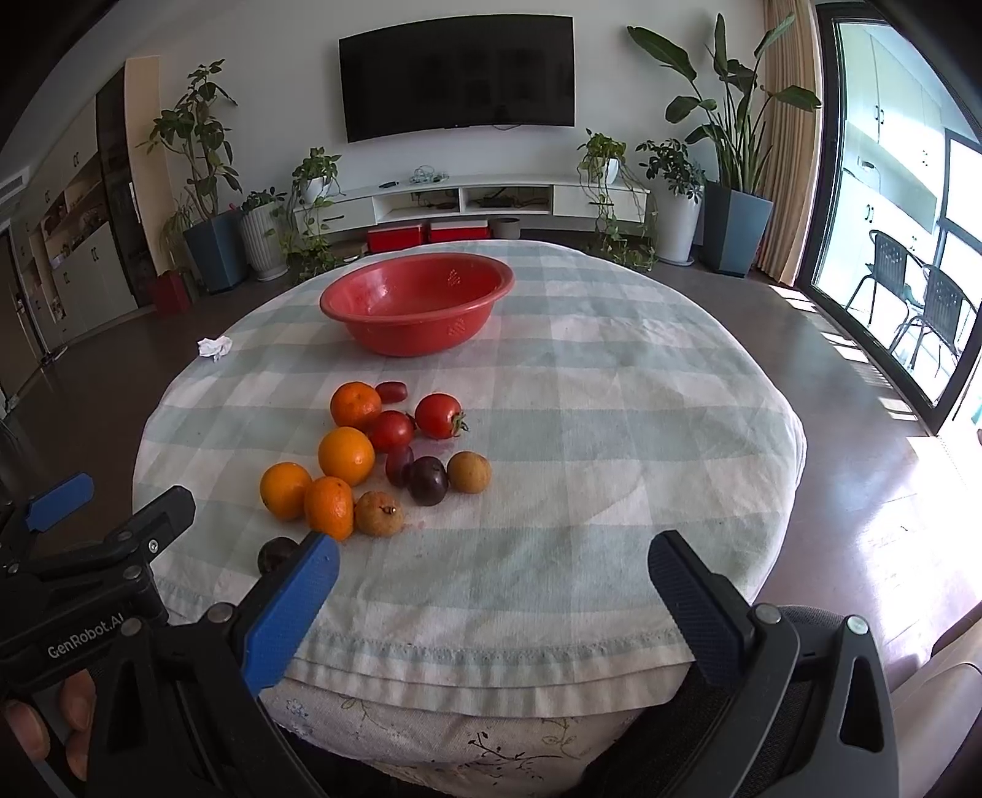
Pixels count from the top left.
Moving a pointer rightward across the image, is the brown fruit at (468, 472) reached after the white tissue? Format: JSON
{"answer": "yes"}

Which direction should a lid resting on the brown fruit at (468, 472) be shifted in the image to cover the white tissue instead, right or left? Format: JSON
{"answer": "left"}

With two side-by-side cameras at this spot, which would have the smaller pixel offset between views: the white tissue or the brown fruit at (468, 472)? Format: JSON
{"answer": "the white tissue"}

If the arm drove the camera straight at either of the white tissue or the brown fruit at (468, 472) at the same speed, which would leave less time to stop before impact? Format: JSON
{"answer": "the brown fruit"}

